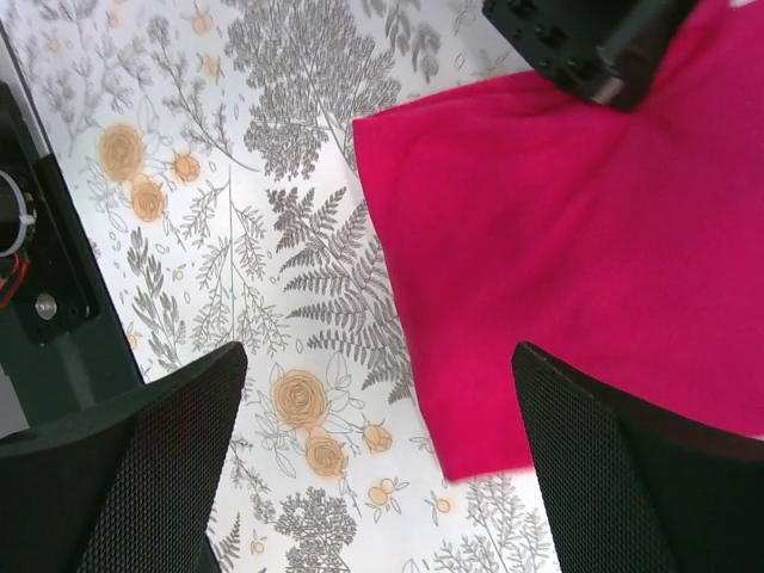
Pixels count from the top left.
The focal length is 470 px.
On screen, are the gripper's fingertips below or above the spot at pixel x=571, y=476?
Above
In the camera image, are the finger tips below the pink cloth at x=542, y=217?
Yes
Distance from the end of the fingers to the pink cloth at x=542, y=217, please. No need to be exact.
Approx. 14 cm
